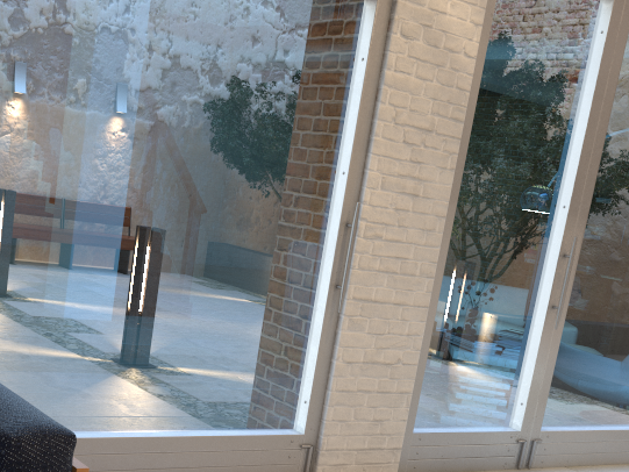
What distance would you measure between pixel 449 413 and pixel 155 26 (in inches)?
101

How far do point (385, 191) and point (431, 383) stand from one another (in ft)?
3.70

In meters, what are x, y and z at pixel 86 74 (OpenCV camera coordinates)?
(-0.87, -0.60, 3.98)

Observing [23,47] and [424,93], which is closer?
[23,47]

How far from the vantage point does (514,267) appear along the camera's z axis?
555 centimetres

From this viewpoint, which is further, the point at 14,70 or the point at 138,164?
the point at 138,164

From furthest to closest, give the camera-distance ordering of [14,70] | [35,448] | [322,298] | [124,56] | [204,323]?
[322,298] > [204,323] > [124,56] > [14,70] > [35,448]

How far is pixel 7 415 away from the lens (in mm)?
2671

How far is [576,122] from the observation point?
18.6 ft

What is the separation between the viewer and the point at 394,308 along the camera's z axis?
4.95 metres

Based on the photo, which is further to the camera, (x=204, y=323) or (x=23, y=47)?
(x=204, y=323)

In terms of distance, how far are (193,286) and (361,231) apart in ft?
2.82

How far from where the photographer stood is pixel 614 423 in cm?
631

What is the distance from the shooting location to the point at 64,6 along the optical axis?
154 inches

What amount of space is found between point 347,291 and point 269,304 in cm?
39

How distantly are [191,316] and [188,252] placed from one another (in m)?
0.28

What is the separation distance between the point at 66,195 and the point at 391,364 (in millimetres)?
1848

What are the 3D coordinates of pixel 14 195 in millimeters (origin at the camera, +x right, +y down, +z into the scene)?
(-1128, -148, 3856)

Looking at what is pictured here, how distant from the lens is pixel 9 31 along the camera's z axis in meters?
3.79

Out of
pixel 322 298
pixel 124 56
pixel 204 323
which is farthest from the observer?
pixel 322 298

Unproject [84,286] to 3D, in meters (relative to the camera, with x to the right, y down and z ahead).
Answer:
(-0.92, 0.20, 4.07)

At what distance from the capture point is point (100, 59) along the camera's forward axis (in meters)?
4.01

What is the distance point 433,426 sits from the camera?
5.36 meters
